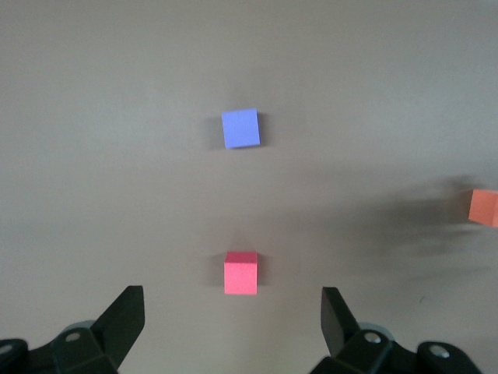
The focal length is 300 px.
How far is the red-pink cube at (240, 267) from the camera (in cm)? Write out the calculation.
Real size ≈ 7.9 cm
Opposite edges: (240, 252), (240, 294)
Size in pixels = 294 − 252 = 42 px
Depth = focal length × real size / size in pixels = 300 × 7.9 / 42 = 56.4 cm
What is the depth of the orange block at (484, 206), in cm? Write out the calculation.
Real size ≈ 6.4 cm
Opposite edges: (482, 224), (486, 190)
Size in pixels = √((486 − 482)² + (224 − 190)²) = 34 px
Depth = focal length × real size / size in pixels = 300 × 6.4 / 34 = 56.5 cm
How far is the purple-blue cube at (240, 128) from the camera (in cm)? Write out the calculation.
Real size ≈ 6.3 cm
Opposite edges: (238, 110), (243, 147)
Size in pixels = √((243 − 238)² + (147 − 110)²) = 37 px
Depth = focal length × real size / size in pixels = 300 × 6.3 / 37 = 51.1 cm
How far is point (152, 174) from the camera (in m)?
0.59
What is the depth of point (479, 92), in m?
0.56
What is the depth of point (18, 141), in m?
0.58
